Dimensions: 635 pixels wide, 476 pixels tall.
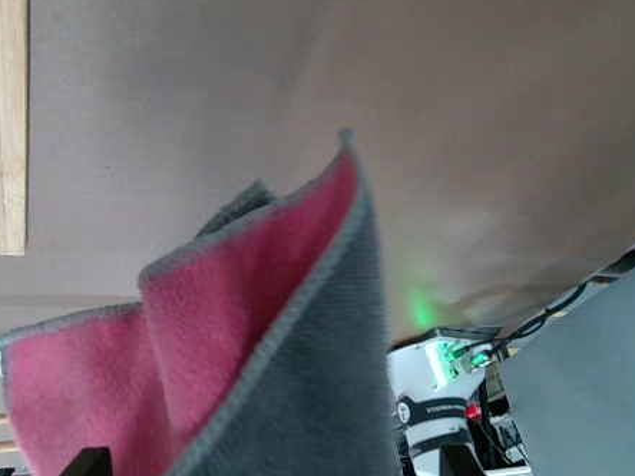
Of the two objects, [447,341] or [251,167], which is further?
[447,341]

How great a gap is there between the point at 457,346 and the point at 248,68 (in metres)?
0.727

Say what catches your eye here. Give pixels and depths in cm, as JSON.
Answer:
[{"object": "cloth", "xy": [240, 432], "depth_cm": 16.5}]

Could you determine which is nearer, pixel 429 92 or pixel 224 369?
pixel 224 369

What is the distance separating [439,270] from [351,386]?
65.4cm

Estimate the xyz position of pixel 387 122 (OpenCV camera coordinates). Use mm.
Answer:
(68, -111, 539)

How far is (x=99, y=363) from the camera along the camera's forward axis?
0.707 ft

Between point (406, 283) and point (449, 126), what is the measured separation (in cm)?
33.2

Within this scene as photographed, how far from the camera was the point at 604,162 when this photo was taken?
2.155ft

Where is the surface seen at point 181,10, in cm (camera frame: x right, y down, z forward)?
(-10.0, -16.6, 40.7)

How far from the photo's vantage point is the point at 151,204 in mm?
578

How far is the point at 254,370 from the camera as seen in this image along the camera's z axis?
17.4cm

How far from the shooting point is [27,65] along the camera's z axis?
16.26 inches

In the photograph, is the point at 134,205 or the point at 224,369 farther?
the point at 134,205

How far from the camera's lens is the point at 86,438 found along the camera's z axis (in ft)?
0.677

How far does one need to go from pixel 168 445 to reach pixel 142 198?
417 millimetres

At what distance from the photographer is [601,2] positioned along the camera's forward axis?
461 mm

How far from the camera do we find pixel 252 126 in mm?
513
